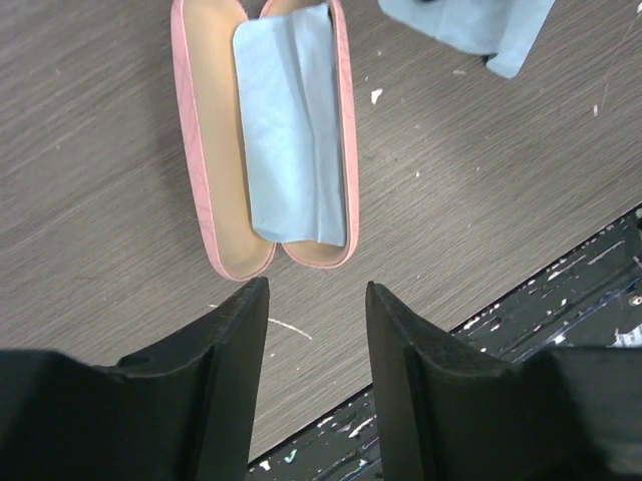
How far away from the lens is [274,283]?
278mm

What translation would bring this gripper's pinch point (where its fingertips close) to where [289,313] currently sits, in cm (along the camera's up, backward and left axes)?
(-3.4, -13.5, 2.1)

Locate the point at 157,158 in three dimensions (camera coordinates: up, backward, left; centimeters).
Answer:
(5.2, -24.4, 10.2)

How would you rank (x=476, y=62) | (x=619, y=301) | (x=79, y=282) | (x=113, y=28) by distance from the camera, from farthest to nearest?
1. (x=619, y=301)
2. (x=476, y=62)
3. (x=79, y=282)
4. (x=113, y=28)

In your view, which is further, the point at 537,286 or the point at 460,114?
the point at 537,286

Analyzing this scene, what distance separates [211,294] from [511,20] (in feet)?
0.94

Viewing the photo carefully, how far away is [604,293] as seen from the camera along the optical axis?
34.7 cm

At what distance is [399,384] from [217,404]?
0.04 meters

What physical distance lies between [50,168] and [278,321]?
17.3cm

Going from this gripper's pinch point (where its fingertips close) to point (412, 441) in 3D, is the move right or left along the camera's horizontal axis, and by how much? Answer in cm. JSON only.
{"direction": "right", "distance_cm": 2.0}

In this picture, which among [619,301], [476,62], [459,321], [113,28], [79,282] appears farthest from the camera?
[619,301]

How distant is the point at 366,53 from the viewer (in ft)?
0.85

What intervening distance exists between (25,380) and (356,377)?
0.30 metres

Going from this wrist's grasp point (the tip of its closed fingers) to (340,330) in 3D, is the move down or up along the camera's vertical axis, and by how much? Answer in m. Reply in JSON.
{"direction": "down", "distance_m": 0.049}

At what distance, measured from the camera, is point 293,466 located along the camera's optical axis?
31.2 centimetres

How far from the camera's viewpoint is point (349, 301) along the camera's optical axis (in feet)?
0.96

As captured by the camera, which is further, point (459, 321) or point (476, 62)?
point (459, 321)

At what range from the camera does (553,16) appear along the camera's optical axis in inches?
11.19

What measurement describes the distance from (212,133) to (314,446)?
25.0 cm

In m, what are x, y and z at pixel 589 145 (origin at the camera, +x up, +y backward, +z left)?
(0.078, -0.314, -0.216)

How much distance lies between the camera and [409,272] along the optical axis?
30.0 centimetres

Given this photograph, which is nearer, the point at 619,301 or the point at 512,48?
the point at 512,48

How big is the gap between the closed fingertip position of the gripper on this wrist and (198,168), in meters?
0.10

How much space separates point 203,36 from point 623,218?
361 mm

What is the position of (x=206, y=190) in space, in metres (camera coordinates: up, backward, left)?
(0.027, -0.203, 0.060)

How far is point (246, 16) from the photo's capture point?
0.751 ft

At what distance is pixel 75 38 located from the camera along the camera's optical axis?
221 millimetres
